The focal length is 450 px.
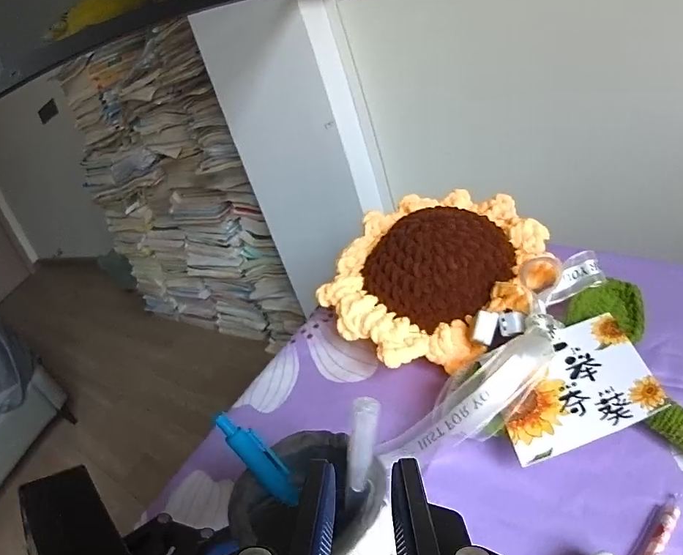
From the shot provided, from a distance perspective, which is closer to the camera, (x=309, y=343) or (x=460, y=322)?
(x=460, y=322)

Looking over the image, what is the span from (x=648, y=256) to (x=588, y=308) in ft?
1.243

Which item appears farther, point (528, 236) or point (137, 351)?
point (137, 351)

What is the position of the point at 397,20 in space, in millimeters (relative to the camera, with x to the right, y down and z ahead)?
(75, -379, 581)

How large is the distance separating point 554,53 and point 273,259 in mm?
793

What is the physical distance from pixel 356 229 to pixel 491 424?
548 mm

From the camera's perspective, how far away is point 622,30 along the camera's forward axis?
422mm

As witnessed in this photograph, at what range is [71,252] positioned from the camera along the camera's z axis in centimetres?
273.5

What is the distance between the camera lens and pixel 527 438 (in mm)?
247

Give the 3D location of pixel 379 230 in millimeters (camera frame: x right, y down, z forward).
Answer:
(37, -47, 449)

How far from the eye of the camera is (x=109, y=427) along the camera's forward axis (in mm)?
1222

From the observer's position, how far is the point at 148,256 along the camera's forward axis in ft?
4.830

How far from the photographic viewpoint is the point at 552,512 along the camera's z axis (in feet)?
0.727

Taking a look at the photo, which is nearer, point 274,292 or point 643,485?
point 643,485

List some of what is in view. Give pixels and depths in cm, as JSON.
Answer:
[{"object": "cup", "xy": [258, 499], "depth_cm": 18.8}, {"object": "card", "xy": [580, 397], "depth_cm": 25.4}, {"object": "crochet sunflower", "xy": [435, 287], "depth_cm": 34.2}]

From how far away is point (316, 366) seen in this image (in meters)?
0.397

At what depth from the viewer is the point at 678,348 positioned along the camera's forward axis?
0.286 m

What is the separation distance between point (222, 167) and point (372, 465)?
0.879 m
